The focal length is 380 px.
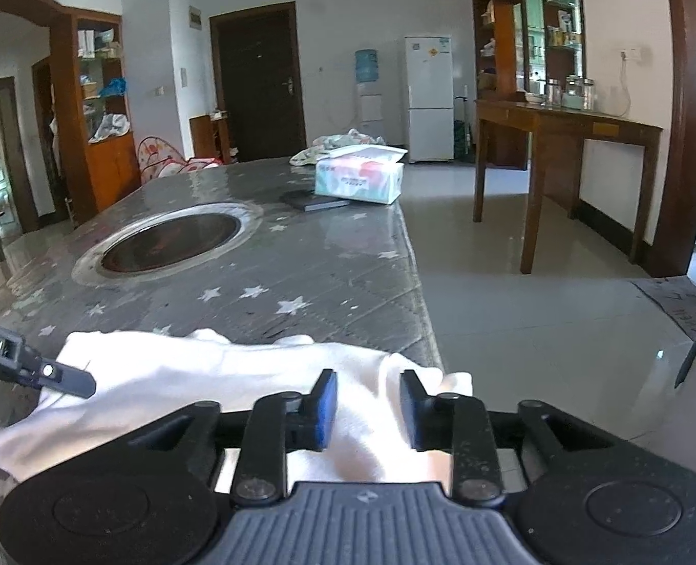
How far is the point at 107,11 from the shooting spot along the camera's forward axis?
2.435 meters

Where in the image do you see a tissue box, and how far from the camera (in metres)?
[360,180], 0.545 metres

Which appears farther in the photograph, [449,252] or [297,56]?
[297,56]

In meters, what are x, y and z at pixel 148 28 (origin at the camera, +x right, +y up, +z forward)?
(-2.053, 2.549, 2.801)

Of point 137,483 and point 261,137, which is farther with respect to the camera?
point 261,137

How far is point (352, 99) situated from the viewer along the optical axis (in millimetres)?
4015

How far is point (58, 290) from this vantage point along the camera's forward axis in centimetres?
41.1

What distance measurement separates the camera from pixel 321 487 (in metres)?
0.056

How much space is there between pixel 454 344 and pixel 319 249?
993 mm

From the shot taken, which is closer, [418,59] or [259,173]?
[259,173]

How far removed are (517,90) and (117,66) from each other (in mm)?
4218

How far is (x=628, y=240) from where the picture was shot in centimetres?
172.8

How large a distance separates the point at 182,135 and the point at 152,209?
10.651 ft

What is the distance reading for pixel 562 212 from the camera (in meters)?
2.410

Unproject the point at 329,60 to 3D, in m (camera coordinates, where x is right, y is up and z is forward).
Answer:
(-0.238, 2.544, 3.818)

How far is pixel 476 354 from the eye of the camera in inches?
48.92

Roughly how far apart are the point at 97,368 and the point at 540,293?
167.1 centimetres

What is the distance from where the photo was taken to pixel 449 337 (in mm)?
1345
